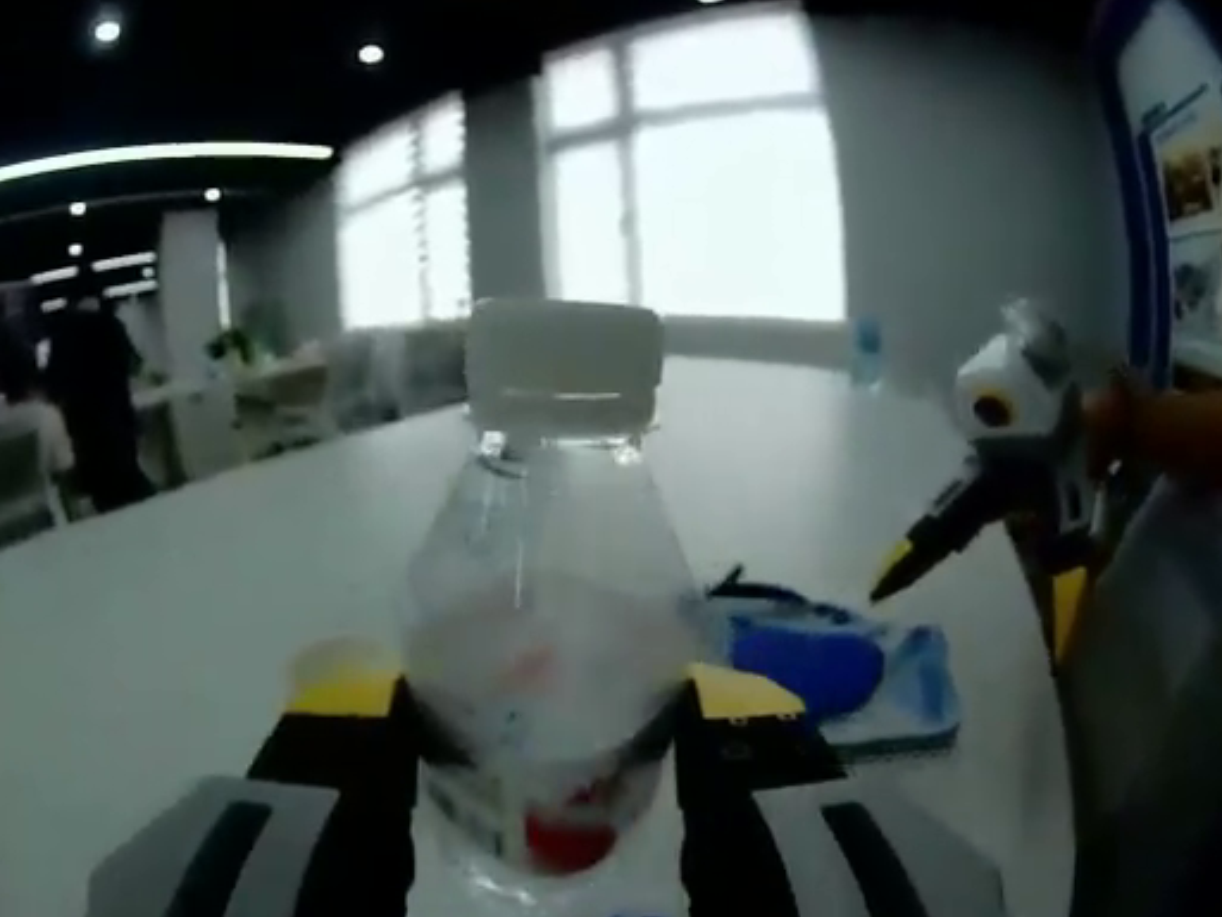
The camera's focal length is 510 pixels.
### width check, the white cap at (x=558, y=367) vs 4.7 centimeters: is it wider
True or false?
false

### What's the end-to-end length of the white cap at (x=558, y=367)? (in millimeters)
Best guess, 29 millimeters.

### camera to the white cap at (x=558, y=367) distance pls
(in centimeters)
It's roughly 7.3 centimeters from the lens.

